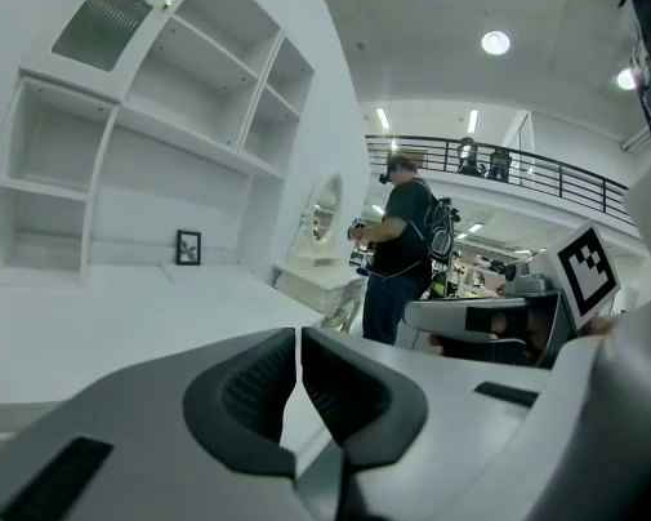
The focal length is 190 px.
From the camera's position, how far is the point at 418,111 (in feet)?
14.035

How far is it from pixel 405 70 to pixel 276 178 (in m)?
5.331

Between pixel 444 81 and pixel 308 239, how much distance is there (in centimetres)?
534.3

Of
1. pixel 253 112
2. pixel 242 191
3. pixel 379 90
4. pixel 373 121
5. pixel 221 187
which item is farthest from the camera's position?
pixel 373 121

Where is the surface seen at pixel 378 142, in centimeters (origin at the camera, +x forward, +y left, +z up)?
(477.2, -154.0, 319.7)

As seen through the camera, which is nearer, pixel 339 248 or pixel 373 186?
pixel 339 248

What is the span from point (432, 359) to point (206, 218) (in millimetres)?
1016

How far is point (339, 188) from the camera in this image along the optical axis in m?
1.860

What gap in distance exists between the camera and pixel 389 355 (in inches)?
3.25

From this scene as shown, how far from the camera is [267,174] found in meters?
0.838

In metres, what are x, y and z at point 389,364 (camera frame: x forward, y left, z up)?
(0.076, -0.027, -0.042)

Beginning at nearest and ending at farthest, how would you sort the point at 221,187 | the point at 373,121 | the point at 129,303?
1. the point at 129,303
2. the point at 221,187
3. the point at 373,121

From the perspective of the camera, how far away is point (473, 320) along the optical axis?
13.4cm

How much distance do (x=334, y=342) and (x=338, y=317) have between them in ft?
5.546

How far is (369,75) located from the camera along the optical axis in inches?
146.71

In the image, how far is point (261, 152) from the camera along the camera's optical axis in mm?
933

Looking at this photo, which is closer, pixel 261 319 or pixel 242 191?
pixel 261 319

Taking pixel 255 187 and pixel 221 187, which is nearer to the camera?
pixel 221 187

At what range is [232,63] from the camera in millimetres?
450

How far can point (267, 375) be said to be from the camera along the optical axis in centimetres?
8.2

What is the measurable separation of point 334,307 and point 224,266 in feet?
2.724

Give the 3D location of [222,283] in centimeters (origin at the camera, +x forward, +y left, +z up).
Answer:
(76.7, 43.7, -10.6)

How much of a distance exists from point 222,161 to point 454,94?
5.860m
